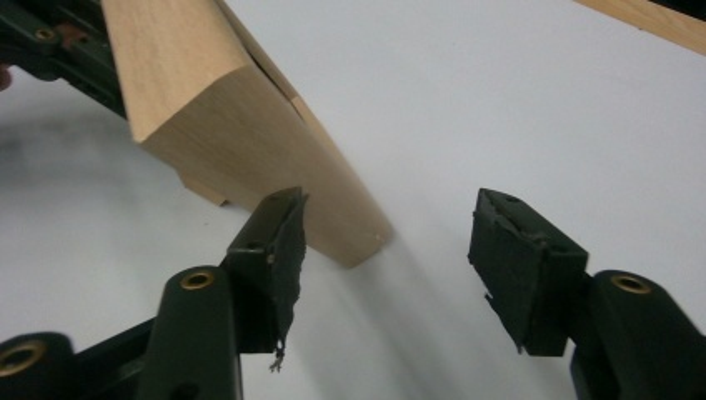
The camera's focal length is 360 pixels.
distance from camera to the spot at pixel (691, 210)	192 millimeters
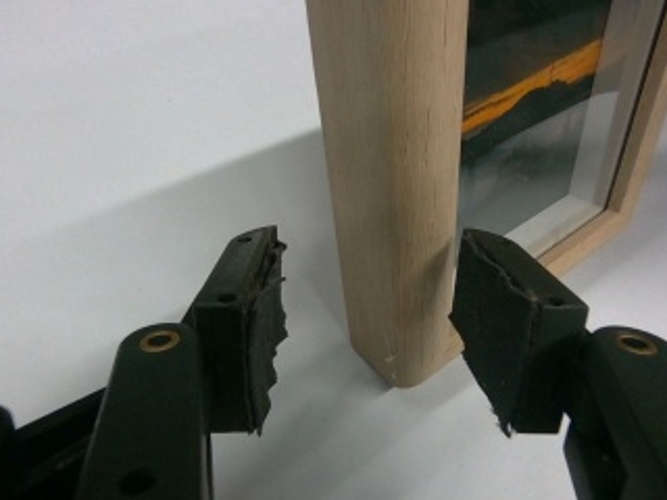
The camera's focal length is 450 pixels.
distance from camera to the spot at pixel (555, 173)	163 millimeters
